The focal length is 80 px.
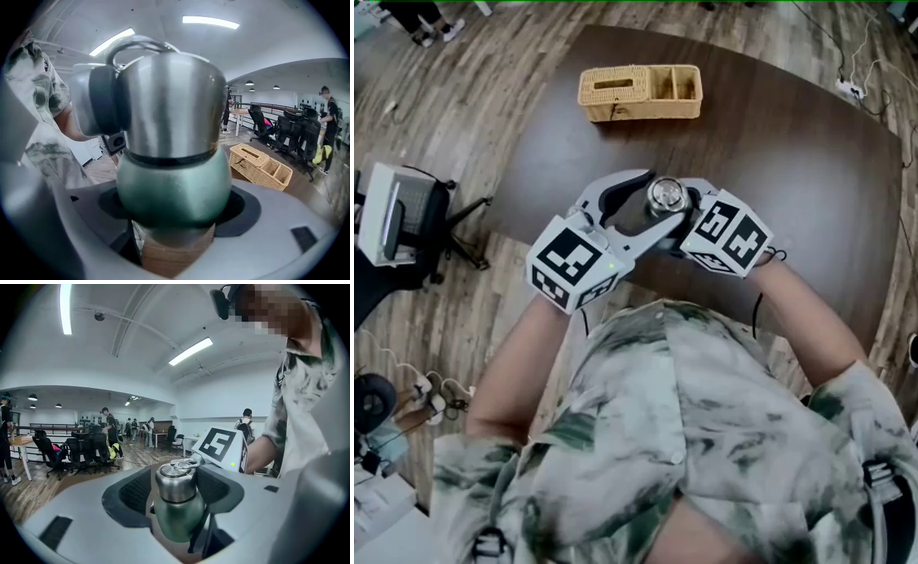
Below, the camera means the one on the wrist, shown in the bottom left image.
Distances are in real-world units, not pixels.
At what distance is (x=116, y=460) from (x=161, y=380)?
3.724 metres

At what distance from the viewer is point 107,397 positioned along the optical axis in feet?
14.600

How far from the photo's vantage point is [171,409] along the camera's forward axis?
4.241 meters

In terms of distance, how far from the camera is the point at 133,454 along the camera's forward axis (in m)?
3.124

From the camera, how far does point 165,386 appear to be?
3.600 m

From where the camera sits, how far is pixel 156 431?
17.477 ft

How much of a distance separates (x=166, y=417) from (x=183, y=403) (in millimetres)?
1763

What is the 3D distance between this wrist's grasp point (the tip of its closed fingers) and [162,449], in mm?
4382

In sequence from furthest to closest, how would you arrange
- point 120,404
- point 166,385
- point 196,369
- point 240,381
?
point 120,404 > point 166,385 > point 196,369 > point 240,381

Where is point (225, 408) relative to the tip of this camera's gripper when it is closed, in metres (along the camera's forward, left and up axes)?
(2.464, -1.703, 0.607)

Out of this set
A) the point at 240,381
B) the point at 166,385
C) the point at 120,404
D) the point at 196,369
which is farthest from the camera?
the point at 120,404

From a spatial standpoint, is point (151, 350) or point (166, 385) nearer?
point (151, 350)

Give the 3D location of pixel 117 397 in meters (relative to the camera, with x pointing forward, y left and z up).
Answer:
(4.911, 3.982, 1.873)

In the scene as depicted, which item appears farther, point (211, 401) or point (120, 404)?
point (120, 404)

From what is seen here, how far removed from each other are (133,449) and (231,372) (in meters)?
5.364

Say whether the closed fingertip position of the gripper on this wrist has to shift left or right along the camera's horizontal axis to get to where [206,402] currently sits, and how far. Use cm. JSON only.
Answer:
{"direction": "right", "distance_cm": 120.5}

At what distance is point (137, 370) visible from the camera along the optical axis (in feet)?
8.833

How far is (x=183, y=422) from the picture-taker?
400.9cm

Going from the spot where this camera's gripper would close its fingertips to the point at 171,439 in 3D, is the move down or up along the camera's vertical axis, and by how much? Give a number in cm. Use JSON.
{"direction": "down", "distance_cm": 70.2}

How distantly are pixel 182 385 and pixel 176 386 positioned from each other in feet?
1.301

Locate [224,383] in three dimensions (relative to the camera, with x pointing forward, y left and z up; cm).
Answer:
(251.0, -174.2, 144.5)

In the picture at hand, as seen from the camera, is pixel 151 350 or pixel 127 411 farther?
pixel 127 411

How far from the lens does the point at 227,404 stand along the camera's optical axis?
2.513m

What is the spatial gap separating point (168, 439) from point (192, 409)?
1913mm

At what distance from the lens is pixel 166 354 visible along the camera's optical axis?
2.335 meters

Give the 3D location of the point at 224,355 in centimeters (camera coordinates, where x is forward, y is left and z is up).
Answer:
(194.6, -156.1, 218.4)

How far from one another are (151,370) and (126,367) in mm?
1066
